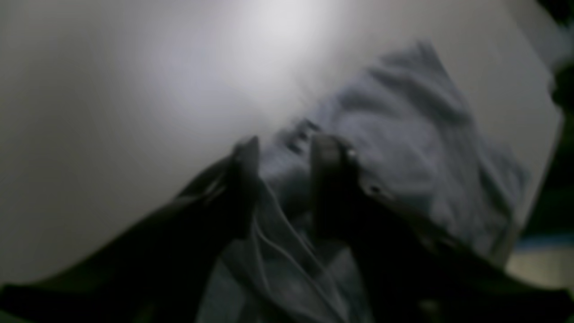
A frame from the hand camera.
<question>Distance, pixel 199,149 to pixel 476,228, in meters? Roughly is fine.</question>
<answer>0.26</answer>
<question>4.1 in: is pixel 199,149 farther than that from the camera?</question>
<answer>Yes.</answer>
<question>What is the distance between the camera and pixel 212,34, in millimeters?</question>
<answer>216</answer>
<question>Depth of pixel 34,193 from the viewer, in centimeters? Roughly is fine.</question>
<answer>15</answer>
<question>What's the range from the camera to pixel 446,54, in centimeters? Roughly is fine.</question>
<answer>31</answer>
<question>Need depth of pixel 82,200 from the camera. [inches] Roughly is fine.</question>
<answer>6</answer>
